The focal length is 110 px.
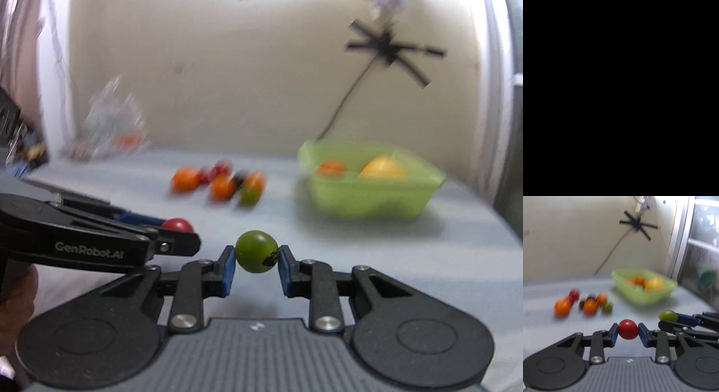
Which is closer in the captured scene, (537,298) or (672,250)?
(537,298)

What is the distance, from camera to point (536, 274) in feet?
1.284

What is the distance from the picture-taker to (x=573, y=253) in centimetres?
43.1

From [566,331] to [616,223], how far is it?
0.459 metres

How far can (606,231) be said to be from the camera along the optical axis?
1.431 feet

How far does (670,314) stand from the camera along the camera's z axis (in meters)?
0.161

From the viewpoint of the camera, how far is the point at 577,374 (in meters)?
0.044

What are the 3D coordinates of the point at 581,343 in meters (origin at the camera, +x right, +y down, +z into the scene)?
(-0.034, 0.041, 0.085)

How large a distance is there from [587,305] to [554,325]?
87mm

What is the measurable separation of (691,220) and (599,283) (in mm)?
615

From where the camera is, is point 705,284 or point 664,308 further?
point 705,284

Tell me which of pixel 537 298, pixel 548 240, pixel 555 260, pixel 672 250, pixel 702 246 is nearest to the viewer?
pixel 537 298

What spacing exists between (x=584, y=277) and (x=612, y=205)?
34.3 cm

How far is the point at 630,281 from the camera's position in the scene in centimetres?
42.3

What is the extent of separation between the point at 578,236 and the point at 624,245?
8.60 inches

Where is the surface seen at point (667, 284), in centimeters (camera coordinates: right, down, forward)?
(16.0, -3.4, 36.8)

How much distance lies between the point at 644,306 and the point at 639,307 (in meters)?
0.015

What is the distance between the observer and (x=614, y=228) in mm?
441

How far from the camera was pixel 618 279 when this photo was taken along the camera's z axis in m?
0.324

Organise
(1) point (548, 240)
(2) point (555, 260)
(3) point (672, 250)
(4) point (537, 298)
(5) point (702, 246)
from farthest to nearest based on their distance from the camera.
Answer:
1. (3) point (672, 250)
2. (5) point (702, 246)
3. (2) point (555, 260)
4. (1) point (548, 240)
5. (4) point (537, 298)

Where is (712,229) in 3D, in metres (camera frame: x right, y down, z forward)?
(0.452, -0.341, 0.351)

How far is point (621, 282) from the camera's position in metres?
0.316

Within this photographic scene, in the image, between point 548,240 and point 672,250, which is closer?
point 548,240
